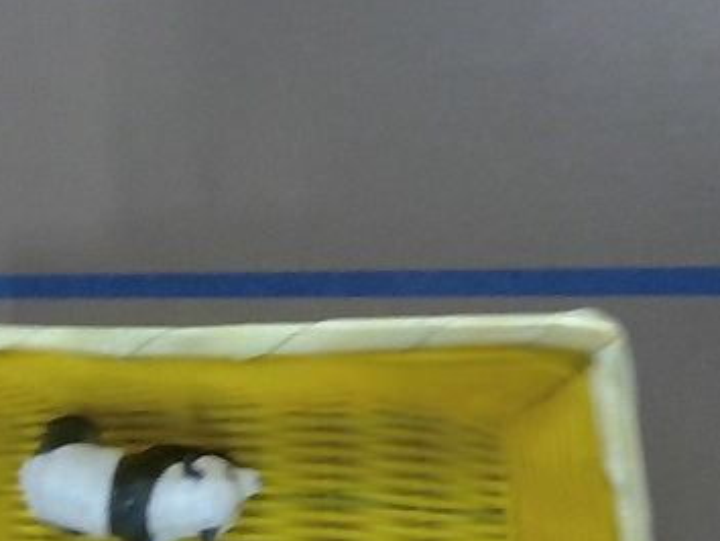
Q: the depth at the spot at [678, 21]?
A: 13.0 inches.
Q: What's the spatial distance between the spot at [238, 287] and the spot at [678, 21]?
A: 7.1 inches.
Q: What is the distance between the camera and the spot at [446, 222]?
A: 13.3 inches.
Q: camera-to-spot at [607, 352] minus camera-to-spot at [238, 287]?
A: -4.0 inches.
